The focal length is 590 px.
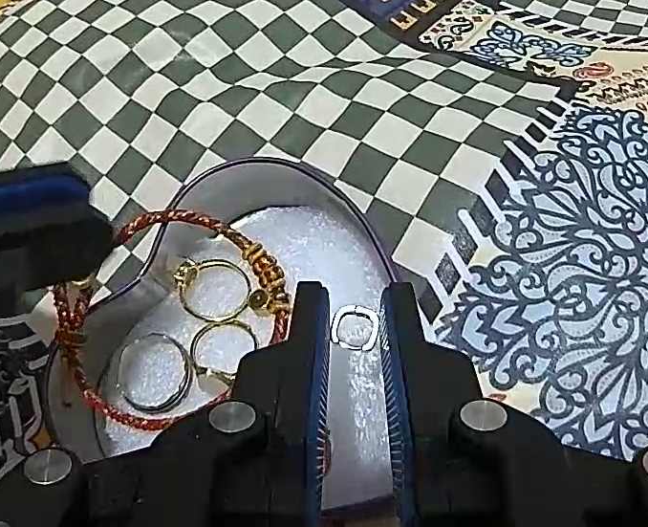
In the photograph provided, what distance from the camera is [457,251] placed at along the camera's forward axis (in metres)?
0.171

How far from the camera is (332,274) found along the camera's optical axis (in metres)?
0.159

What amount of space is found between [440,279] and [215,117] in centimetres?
9.7

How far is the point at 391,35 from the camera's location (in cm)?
24.3

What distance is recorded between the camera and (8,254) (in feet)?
0.339

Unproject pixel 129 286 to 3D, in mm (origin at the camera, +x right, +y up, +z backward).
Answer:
(-53, -7, -157)

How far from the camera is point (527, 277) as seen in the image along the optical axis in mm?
163

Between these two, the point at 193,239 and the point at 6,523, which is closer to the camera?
the point at 6,523

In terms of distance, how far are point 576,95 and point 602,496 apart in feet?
0.561

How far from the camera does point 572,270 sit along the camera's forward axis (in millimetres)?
160

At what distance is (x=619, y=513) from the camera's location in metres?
0.069

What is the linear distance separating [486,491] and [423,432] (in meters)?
0.013

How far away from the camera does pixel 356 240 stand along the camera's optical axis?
16.2 centimetres

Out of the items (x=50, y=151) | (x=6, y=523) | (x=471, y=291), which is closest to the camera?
(x=6, y=523)

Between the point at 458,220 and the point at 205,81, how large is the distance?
0.362 feet

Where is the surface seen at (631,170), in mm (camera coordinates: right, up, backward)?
(99, 27, -171)

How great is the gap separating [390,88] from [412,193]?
4.8 cm

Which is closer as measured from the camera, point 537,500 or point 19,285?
point 537,500

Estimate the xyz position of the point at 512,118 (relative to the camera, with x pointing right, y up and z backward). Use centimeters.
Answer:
(6.6, 4.9, -19.3)

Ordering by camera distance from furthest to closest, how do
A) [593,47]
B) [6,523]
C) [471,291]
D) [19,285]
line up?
[593,47] > [471,291] > [19,285] > [6,523]

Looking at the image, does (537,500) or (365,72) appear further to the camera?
(365,72)

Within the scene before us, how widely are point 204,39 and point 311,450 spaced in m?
0.186

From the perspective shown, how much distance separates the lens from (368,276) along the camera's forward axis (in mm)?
157
